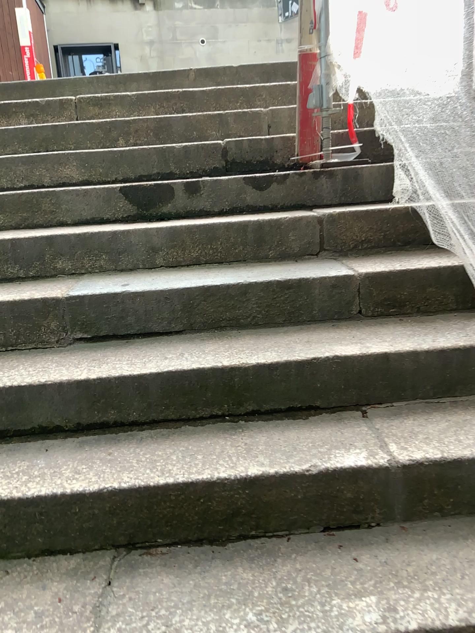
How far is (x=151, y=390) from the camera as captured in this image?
156 cm

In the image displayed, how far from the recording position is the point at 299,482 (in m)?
1.30

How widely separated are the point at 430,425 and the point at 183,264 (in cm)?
113

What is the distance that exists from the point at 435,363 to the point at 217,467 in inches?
29.1

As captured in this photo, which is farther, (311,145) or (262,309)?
(311,145)

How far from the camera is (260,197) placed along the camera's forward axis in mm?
2434

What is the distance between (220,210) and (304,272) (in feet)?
2.19

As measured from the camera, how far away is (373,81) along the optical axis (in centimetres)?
200

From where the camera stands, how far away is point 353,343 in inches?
63.7

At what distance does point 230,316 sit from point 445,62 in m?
1.05

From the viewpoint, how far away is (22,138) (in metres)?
2.83

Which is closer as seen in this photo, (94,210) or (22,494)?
(22,494)

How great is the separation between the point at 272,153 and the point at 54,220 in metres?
1.14

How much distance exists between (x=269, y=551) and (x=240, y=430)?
1.15 ft

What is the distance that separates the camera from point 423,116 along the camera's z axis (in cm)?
173

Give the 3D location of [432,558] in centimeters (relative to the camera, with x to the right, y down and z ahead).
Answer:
(44, 56, 118)

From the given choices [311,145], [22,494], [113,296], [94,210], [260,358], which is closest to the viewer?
[22,494]

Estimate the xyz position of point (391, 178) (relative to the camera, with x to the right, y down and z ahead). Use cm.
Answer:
(72, -61, 243)

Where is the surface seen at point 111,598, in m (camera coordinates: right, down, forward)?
(-0.27, 0.62, 1.13)

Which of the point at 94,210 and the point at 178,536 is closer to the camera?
the point at 178,536

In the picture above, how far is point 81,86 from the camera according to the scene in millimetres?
3309

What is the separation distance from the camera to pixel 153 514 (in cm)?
130

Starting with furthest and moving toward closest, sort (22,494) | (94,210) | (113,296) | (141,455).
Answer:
(94,210)
(113,296)
(141,455)
(22,494)
